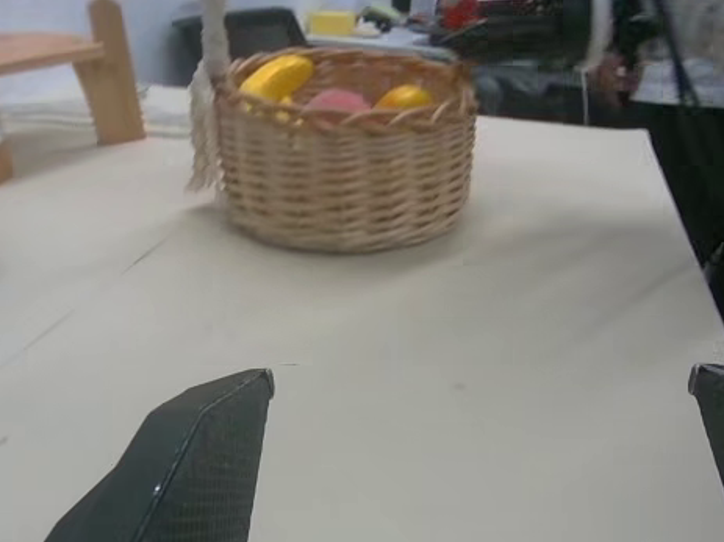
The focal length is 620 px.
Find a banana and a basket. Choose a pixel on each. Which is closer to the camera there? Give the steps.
Banana: at (285, 74), depth ≈ 49.0 cm
Basket: at (324, 180), depth ≈ 40.1 cm
Comparison: 40.1 < 49.0
Closer: basket
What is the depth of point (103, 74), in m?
0.60
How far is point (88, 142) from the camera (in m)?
0.65
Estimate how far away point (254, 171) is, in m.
0.41
